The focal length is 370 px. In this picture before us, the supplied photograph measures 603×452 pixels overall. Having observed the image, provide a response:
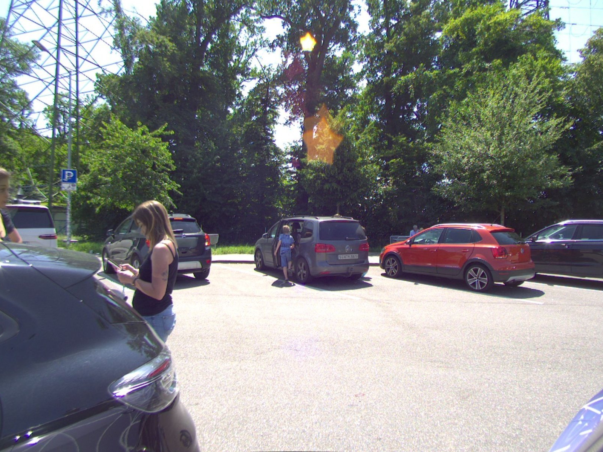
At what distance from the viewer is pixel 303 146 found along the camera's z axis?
2613 centimetres

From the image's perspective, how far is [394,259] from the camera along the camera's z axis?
1049 cm

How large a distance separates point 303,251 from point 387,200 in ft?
54.3

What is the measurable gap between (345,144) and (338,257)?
10.9 metres

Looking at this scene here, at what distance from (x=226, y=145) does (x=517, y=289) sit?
77.7 feet

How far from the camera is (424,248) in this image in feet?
31.3

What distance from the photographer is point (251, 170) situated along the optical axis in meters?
28.1

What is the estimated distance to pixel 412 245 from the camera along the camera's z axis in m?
9.90

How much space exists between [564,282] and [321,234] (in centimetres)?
633

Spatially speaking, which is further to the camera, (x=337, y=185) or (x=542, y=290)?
(x=337, y=185)

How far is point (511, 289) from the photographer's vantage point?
27.6 ft

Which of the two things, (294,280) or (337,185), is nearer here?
(294,280)

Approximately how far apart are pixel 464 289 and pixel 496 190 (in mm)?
10741

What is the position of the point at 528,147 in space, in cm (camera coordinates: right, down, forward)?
(944, -313, 1567)

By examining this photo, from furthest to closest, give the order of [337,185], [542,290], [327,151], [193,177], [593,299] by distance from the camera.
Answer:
[193,177] → [327,151] → [337,185] → [542,290] → [593,299]

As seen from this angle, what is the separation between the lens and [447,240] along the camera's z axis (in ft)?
29.9

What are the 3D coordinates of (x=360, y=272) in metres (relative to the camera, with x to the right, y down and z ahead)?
(1.50, 1.16, 9.69)

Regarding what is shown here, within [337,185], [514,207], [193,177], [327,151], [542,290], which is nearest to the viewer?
[542,290]

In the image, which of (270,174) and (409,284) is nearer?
(409,284)

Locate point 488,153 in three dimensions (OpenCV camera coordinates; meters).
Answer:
(8.63, -3.20, 17.37)

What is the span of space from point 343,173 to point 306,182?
2.15 meters

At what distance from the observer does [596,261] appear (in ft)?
29.6

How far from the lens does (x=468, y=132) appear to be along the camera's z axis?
17.8 m
